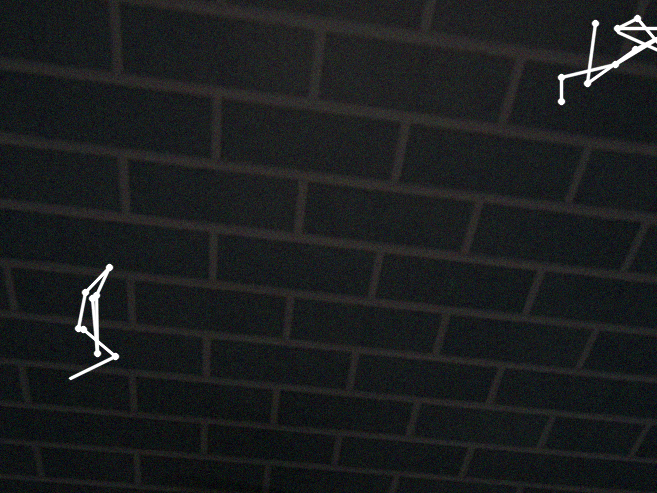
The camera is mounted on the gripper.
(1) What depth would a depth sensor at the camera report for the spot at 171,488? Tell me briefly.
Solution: The spot at 171,488 sits 34.8 centimeters from the camera.
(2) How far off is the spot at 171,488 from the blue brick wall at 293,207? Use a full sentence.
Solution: The 3D distance between the blue brick wall at 293,207 and the spot at 171,488 comes to 28.3 centimeters.
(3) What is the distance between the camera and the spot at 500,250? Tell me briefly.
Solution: The depth of the spot at 500,250 is 31.8 centimeters.
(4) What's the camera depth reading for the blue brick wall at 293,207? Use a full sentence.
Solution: In this image, the depth of the blue brick wall at 293,207 is roughly 29.4 centimeters.
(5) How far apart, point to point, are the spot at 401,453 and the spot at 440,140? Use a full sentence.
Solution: Taking depth into account, the spot at 401,453 and the spot at 440,140 are 25.9 centimeters apart.
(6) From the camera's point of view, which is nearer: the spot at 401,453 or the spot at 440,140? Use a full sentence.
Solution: Depth-wise, of the spot at 401,453 and the spot at 440,140, the nearer is the spot at 440,140.
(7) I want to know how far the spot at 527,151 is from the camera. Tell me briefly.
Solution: The scene depth at the spot at 527,151 is 30.0 centimeters.
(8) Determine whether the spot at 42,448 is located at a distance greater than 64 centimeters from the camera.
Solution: No
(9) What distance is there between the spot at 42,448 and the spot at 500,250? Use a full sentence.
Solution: The segment joining the spot at 42,448 and the spot at 500,250 has a length of 43.2 centimeters.
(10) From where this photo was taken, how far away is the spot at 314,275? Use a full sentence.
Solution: The camera is separated from the spot at 314,275 by 30.9 centimeters.
